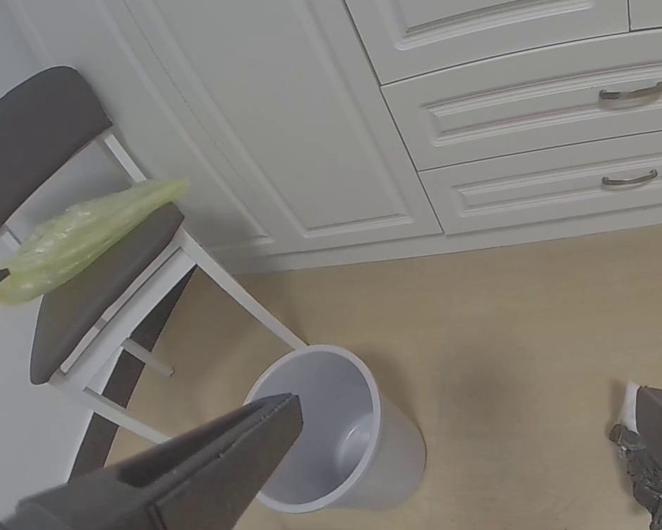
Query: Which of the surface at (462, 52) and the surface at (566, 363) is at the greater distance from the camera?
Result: The surface at (566, 363) is the farther one.
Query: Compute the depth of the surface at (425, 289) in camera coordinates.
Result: 81.1 centimetres, roughly.
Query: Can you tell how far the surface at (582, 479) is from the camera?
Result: I'd estimate 42.1 centimetres.
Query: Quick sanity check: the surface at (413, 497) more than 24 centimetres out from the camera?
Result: Yes.
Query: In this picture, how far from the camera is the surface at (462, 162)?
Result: 60.6 centimetres, roughly.
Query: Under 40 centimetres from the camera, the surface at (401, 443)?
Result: No.
